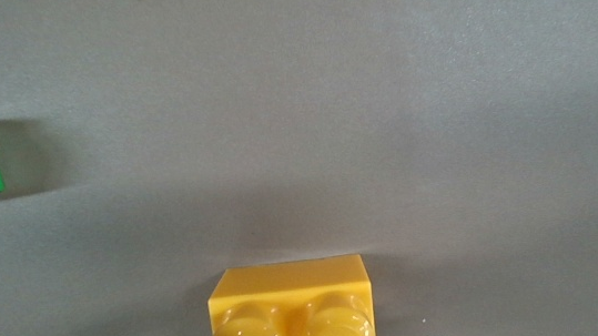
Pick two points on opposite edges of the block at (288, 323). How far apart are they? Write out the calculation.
Physical span ~ 5.8 cm
Edge pixels: (213, 332), (373, 313)
Apparent span = sqrt((373 - 213)**2 + (332 - 313)**2) = 161 px
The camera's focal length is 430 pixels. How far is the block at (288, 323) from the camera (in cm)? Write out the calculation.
Depth = focal length * physical span / apparent span = 430 * 5.8 / 161 = 15.5 cm
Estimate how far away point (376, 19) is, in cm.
18.5
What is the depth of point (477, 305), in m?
0.20
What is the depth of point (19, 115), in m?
0.18
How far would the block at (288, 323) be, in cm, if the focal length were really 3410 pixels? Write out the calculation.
Depth = focal length * physical span / apparent span = 3410 * 5.8 / 161 = 122.8 cm
